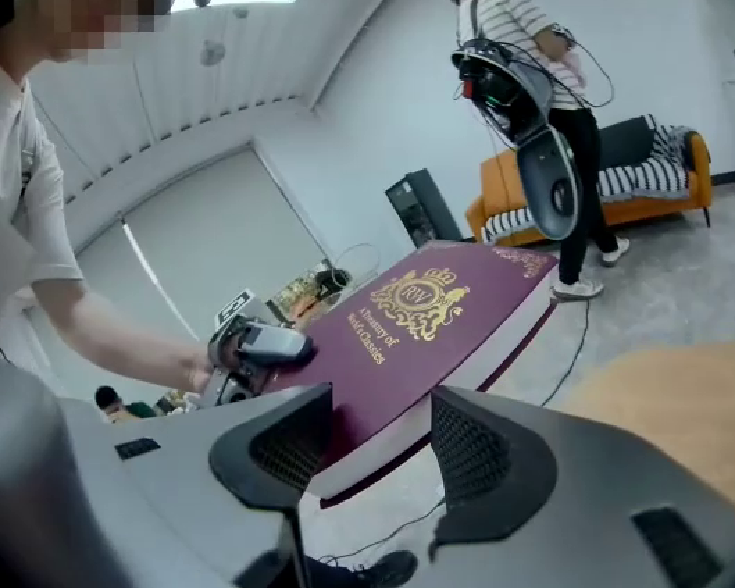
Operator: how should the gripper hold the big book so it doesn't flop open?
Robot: pinch both covers together firmly and keep it level while moving it.
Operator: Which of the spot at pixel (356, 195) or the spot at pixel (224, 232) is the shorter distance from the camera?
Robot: The spot at pixel (224, 232)
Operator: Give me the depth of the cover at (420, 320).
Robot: 0.12 metres
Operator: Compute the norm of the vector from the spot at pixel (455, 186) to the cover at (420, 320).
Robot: 2.26 metres
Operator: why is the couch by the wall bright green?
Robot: it isn't green, the couch is orange.
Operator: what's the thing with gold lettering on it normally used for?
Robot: reading
